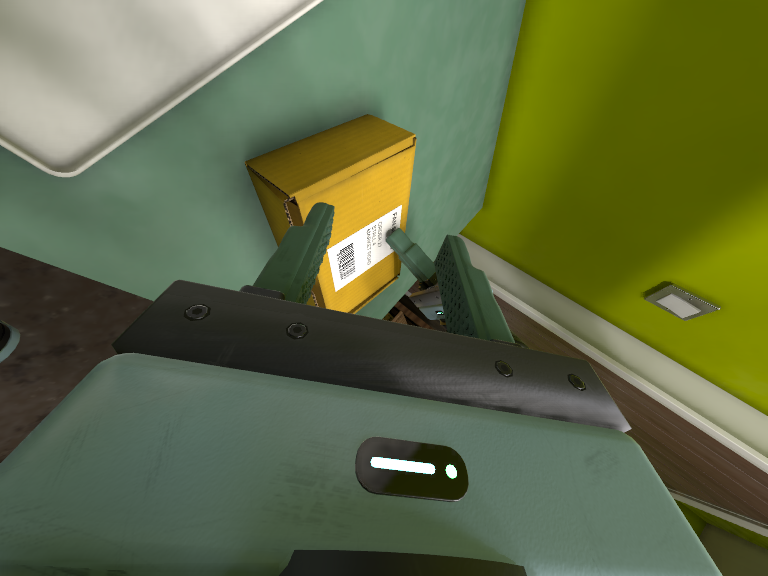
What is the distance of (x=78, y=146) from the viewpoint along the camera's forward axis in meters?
0.159

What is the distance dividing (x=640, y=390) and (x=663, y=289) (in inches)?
14.27

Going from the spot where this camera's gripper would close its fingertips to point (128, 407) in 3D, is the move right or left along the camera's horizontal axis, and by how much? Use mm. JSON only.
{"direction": "left", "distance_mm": 41}

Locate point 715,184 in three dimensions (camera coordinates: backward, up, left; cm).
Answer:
(-40.1, 15.4, -49.3)

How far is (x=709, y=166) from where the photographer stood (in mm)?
390

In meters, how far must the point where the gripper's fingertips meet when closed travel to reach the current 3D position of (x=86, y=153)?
0.188

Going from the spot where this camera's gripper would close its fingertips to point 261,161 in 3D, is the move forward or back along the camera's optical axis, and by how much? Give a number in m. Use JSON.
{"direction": "forward", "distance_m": 0.085}

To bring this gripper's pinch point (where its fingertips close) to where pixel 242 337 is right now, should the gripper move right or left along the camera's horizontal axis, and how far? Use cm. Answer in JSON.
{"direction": "left", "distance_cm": 3.1}

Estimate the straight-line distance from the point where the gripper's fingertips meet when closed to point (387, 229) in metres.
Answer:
0.198

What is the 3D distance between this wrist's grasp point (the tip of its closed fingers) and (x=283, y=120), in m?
0.176

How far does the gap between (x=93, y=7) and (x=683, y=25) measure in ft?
1.814

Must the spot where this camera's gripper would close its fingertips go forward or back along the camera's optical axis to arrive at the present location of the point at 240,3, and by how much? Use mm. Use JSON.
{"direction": "forward", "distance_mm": 24}

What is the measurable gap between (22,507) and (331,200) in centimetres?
24.0

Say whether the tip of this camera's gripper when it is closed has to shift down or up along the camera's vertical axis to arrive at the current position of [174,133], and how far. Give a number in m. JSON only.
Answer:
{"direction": "up", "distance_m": 0.080}

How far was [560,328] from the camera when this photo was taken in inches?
31.27

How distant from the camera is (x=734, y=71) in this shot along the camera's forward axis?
31.4 centimetres

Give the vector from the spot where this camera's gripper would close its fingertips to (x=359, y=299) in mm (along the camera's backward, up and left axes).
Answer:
(-255, -46, 39)

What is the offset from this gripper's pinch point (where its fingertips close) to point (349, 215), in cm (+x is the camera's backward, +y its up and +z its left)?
(-12.6, 4.5, 3.8)

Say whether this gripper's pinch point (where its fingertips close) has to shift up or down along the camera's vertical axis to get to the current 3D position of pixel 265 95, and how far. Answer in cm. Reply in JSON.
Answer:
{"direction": "up", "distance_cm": 12.7}

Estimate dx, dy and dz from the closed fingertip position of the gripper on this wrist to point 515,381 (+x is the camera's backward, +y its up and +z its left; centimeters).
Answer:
(8.5, -5.1, -2.9)
